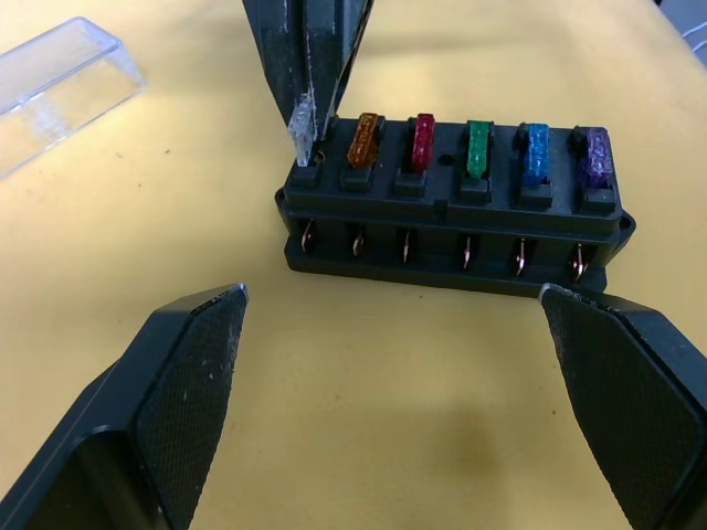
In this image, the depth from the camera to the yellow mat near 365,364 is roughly 12.4 centimeters.
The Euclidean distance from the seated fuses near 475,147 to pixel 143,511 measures 11.4 centimeters.
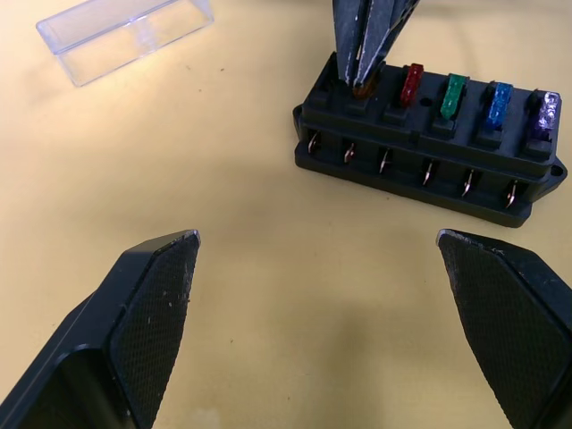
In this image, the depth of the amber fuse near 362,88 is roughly 13.1 centimeters.
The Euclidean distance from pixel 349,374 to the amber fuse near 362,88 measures 10.0 centimeters.
